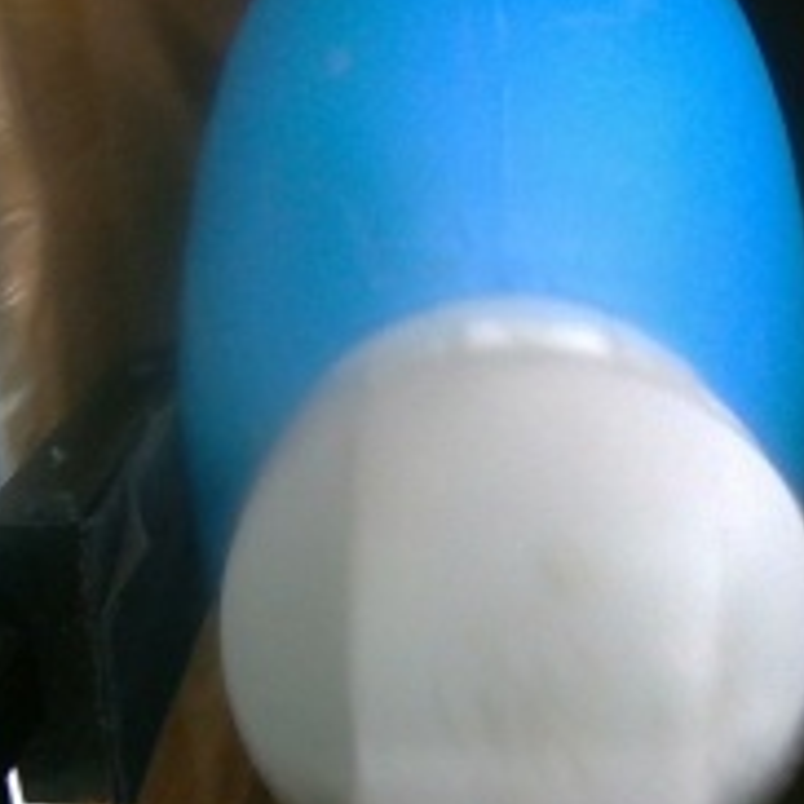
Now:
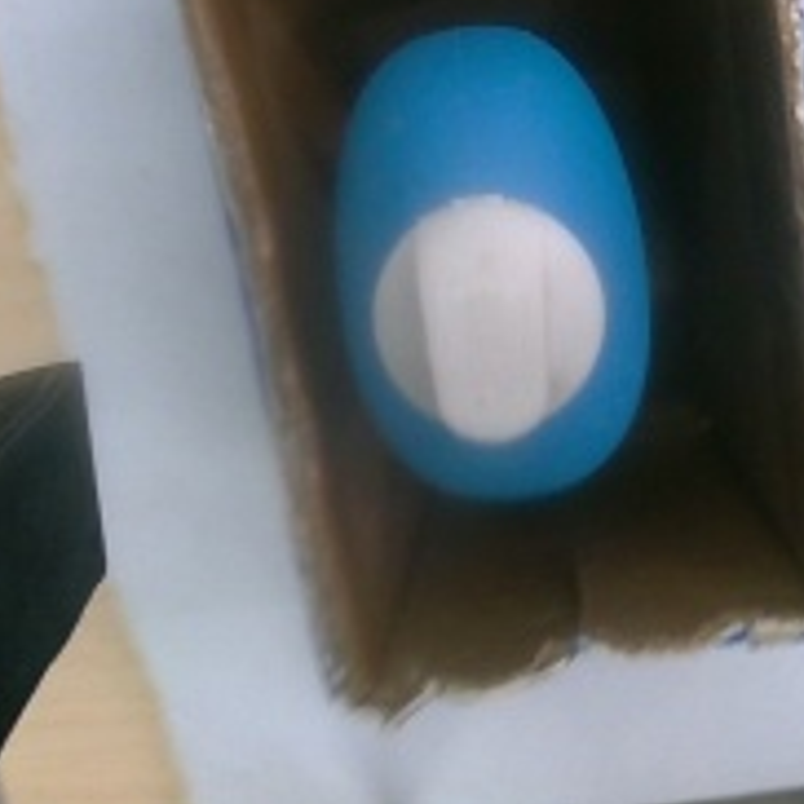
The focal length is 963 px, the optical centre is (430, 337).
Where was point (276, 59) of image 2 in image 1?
out of view
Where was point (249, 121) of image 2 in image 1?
out of view
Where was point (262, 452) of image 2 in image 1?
hidden
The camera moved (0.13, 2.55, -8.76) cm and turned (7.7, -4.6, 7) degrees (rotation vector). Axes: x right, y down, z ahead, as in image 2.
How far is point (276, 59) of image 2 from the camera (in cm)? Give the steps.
In image 1: out of view, so can't triangulate
Depth by eye ≈ 20.2 cm
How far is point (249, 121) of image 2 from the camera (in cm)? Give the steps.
In image 1: out of view, so can't triangulate
Depth by eye ≈ 17.1 cm
